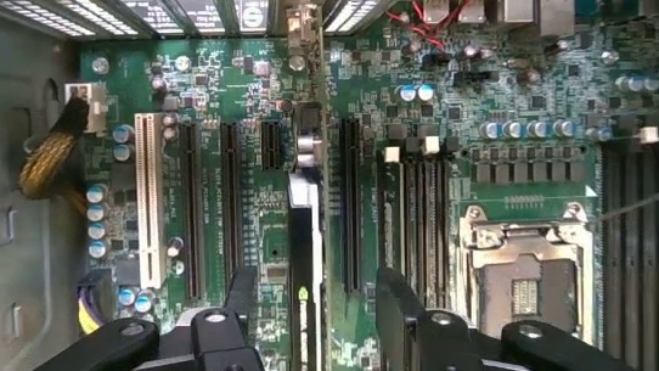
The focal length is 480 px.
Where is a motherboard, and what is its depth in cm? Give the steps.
Location: (451, 158)
Edge pixels: (87, 241), (604, 178)
Span in pixels = √((604 - 87)² + (241 - 178)²) = 521 px
Actual span ≈ 27.4 cm
Distance = focal length × actual span / span in pixels = 480 × 27.4 / 521 = 25.2 cm
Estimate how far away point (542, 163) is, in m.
0.249
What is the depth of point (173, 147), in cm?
24.3
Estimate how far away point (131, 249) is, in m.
0.243
